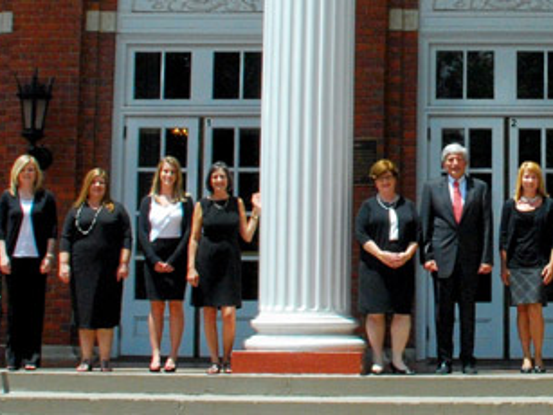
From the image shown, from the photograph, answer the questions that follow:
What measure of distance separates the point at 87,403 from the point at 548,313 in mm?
5054

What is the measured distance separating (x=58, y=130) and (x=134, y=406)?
493 cm

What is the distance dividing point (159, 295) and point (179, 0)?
13.8 feet

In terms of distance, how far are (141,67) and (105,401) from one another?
5114mm

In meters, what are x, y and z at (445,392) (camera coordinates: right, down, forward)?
(1.04, 1.15, 8.41)

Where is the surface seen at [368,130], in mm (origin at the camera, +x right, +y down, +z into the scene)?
(818, -685, 12222)

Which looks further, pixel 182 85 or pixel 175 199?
pixel 182 85

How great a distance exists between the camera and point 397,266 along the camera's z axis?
9127 mm

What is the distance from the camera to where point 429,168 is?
12341mm

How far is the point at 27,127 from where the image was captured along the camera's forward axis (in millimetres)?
12648

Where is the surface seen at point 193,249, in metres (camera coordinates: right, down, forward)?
(-0.55, 0.29, 9.49)

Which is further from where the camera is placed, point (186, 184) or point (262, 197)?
point (186, 184)

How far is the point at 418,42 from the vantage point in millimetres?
12388

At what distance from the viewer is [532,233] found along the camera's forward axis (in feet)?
29.9

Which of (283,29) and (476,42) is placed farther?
(476,42)

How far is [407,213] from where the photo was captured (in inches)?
367

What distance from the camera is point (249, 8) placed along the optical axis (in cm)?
1280

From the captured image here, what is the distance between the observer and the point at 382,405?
26.6ft

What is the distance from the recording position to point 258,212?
33.2 ft

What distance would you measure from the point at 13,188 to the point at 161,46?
327 centimetres

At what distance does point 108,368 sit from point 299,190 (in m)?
1.87
